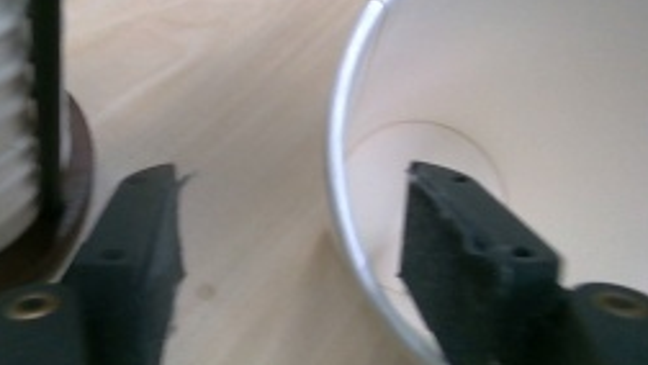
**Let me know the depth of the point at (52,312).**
6.4 cm

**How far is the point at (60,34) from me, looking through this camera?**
10.5 cm

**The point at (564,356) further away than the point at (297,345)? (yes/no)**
no

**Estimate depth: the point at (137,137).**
20.8 cm

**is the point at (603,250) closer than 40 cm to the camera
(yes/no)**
yes

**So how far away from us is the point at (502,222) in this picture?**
8.7 cm

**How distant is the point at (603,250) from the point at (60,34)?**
17.3 cm

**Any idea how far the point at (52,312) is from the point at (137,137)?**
15.3 cm

